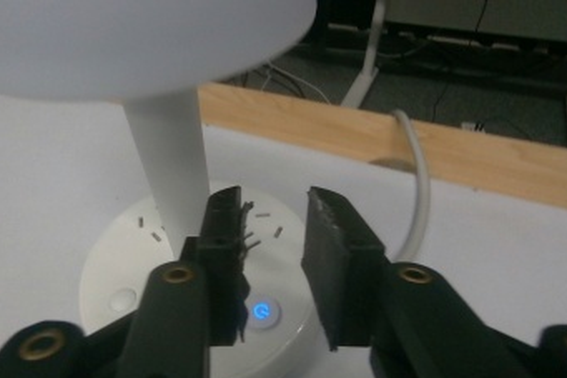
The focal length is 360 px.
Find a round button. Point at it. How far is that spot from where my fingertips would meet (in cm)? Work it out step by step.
Where the fingertips would meet: pixel (267, 220), depth ≈ 11.2 cm
Round button: pixel (261, 303), depth ≈ 15.6 cm
Forward = object depth − fingertip depth = 15.6 − 11.2 = 4.4 cm
Right of the fingertips ≈ 0.1 cm
Down from the fingertips ≈ 3.8 cm
Straight-line distance = √(forward² + right² + down²) = √(4.4² + 0.1² + 3.8²) = 5.8 cm
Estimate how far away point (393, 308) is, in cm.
6.5
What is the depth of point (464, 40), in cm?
179.6
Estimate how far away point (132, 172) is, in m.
0.270
